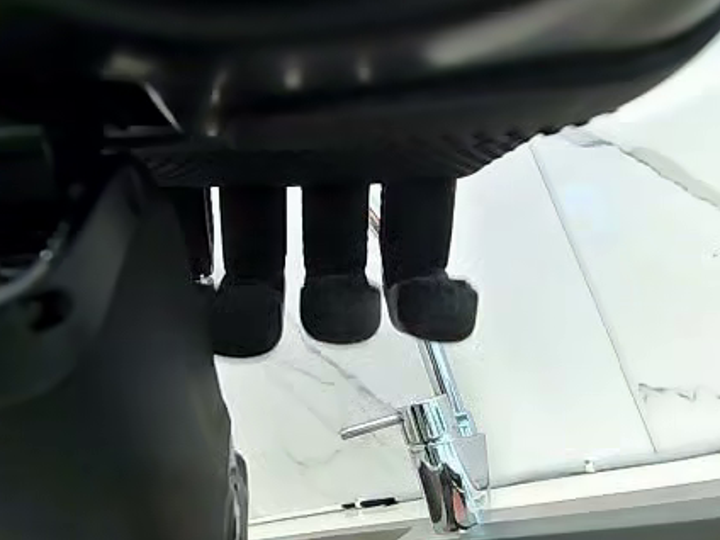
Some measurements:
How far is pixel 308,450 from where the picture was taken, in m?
Maybe 0.605 meters.

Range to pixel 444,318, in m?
Looks like 0.125 meters.

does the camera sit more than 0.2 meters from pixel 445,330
Nope

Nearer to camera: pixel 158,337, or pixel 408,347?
That's pixel 158,337.

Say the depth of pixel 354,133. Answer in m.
It's about 0.064 meters away.

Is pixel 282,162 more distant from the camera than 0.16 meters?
Nope

